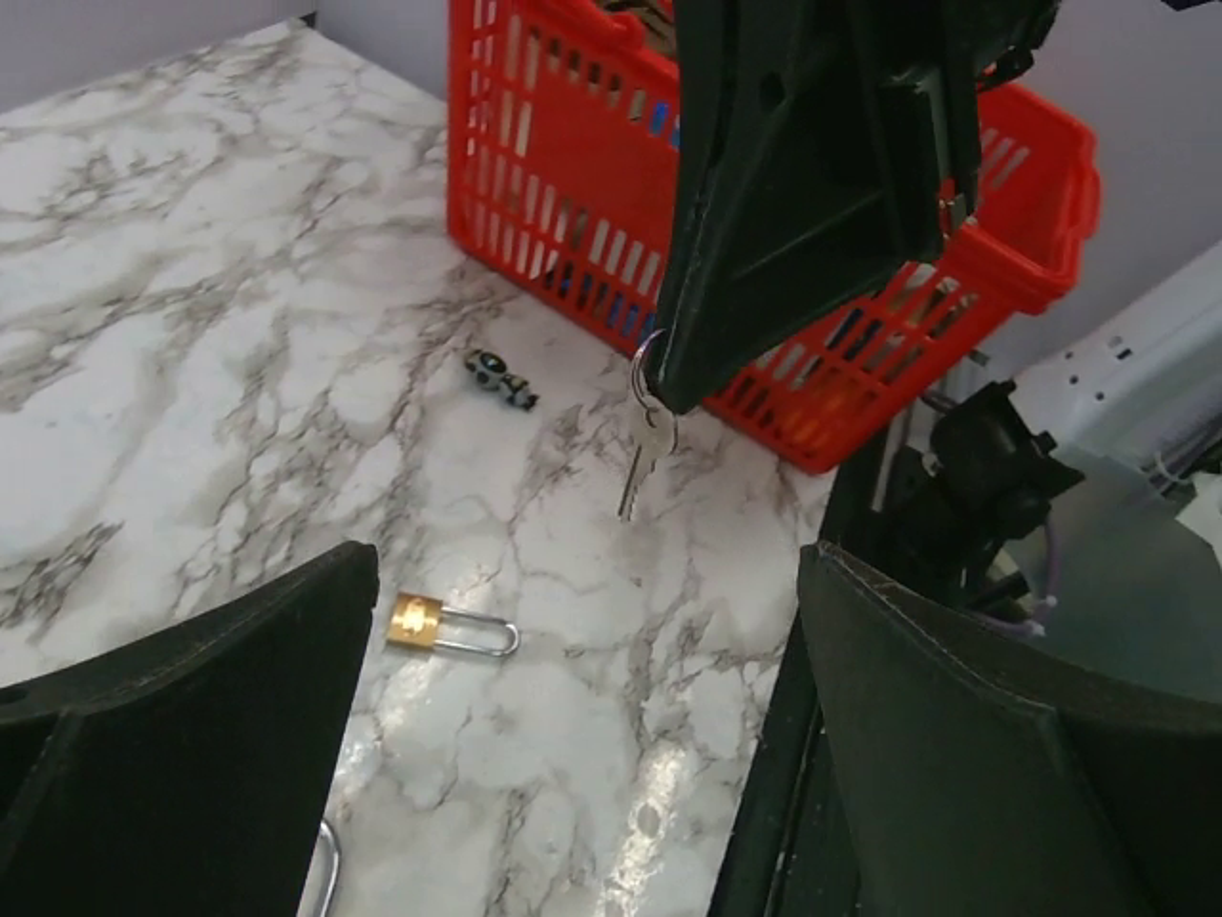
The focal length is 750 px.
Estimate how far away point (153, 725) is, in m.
0.079
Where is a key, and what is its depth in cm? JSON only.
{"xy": [655, 430], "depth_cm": 21.8}
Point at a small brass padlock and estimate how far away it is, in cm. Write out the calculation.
Position in the image: (417, 619)
Edges: (391, 616), (518, 641)
Size in pixels = sqrt((518 - 391)^2 + (641 - 616)^2) = 129 px
Real size: about 7.4 cm
Distance = focal length * real size / size in pixels = 750 * 7.4 / 129 = 43.0 cm
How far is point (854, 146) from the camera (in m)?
0.194
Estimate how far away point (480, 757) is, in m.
0.393
